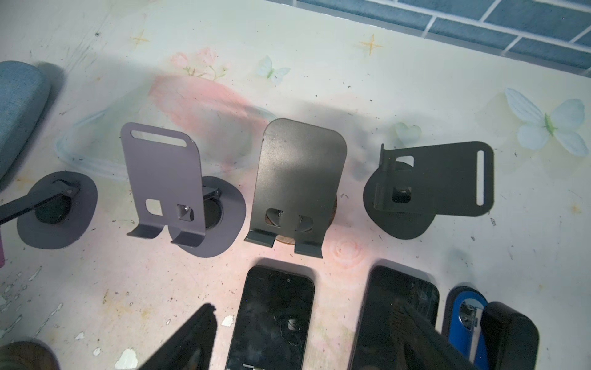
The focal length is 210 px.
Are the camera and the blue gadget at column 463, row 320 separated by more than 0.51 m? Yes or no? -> no
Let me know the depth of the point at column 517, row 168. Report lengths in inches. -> about 10.2 in
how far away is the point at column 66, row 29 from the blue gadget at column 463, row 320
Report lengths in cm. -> about 60.3 cm
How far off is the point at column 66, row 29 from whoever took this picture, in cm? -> about 29.7 cm
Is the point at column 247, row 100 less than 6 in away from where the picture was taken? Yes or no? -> no
